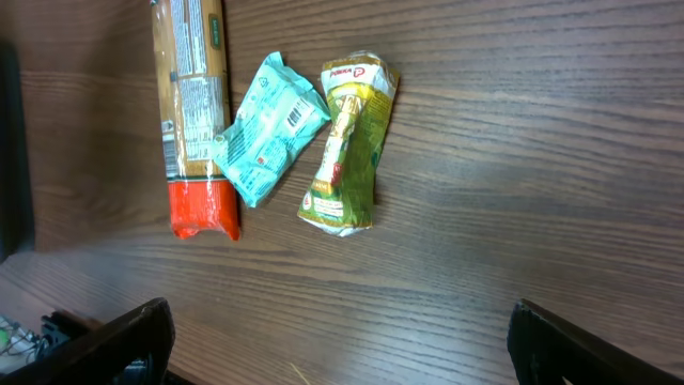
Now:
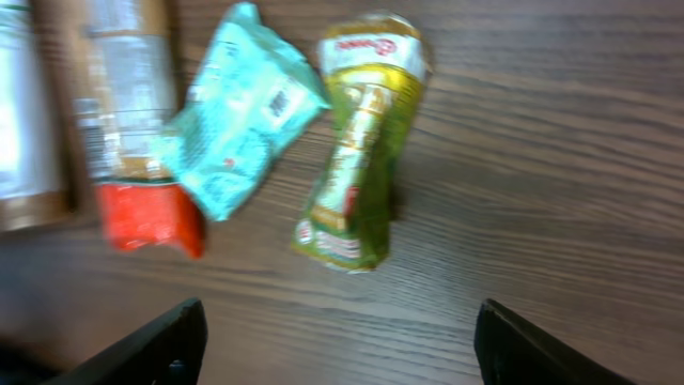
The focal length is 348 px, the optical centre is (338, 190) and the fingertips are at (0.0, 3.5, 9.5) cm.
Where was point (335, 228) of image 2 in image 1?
[325, 193]
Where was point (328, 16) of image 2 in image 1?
[330, 58]
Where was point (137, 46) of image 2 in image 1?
[204, 83]
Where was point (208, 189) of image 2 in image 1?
[244, 180]
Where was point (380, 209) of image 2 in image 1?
[363, 187]
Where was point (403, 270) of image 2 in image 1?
[388, 244]
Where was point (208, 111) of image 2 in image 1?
[247, 124]
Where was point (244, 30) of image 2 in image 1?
[273, 69]
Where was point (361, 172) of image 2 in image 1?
[342, 153]
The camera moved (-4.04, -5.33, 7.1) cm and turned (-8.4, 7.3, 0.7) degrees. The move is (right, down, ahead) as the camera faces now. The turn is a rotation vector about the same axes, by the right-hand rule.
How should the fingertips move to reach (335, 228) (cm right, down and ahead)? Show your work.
Same point in image 1: (325, 193)
Lens distortion: small
Corrected for the turn = (325, 193) rotated by (8.4, -7.3, -0.7) degrees = (279, 142)
Parallax in y = 142 - 228 = -86 px
Pixels from centre = 142 - 190 = -48 px
Depth = (focal length · move down - pixels from centre · move ahead) / parallax = (348 · (-5.33) - (-48) · 7.1) / (-86) = (-1854.84 - (-340.8)) / (-86) = -1514.04 / (-86) = 17.6 cm
Right of the camera = (x - centre x) · depth / focal length = (335 - 338) · 17.6 / 348 = -0.2 cm
Down from the camera = (y - centre y) · depth / focal length = (228 - 190) · 17.6 / 348 = 1.9 cm
Offset = (right, down, depth) - fingertips = (-0.2, 1.9, 17.6) - (0.0, 3.5, 9.5) = (-0.2, -1.6, 8.1) cm
Would closing now pinch that exact spot? no
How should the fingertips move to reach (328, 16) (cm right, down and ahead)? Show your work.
Same point in image 1: (330, 58)
Lens distortion: small
Corrected for the turn = (330, 58) rotated by (8.4, -7.3, -0.7) degrees = (281, -6)
Parallax in x = 281 - 328 = -47 px
Pixels from centre = 281 - 338 = -57 px
Depth = (focal length · move right - pixels from centre · move ahead) / parallax = (348 · (-4.04) - (-57) · 7.1) / (-47) = (-1405.92 - (-404.7)) / (-47) = -1001.22 / (-47) = 21.3 cm
Right of the camera = (x - centre x) · depth / focal length = (328 - 338) · 21.3 / 348 = -0.6 cm
Down from the camera = (y - centre y) · depth / focal length = (16 - 190) · 21.3 / 348 = -10.7 cm
Offset = (right, down, depth) - fingertips = (-0.6, -10.7, 21.3) - (0.0, 3.5, 9.5) = (-0.6, -14.2, 11.8) cm
Would closing now pinch that exact spot? no
